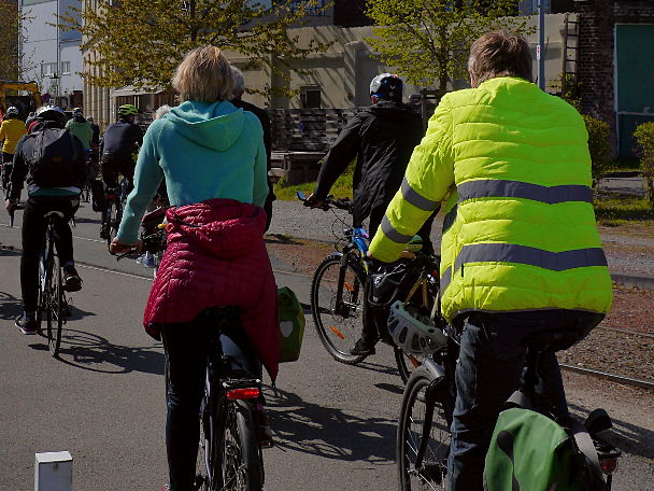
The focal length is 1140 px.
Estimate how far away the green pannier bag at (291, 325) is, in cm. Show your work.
Opposite edges: (288, 287), (290, 363)
Actual span: about 34.2 cm
Span in the image = sqrt((290 - 288)^2 + (363 - 287)^2) = 76 px
Distance from the camera = focal length * actual span / span in the image = 1140 * 34.2 / 76 = 513.0 cm
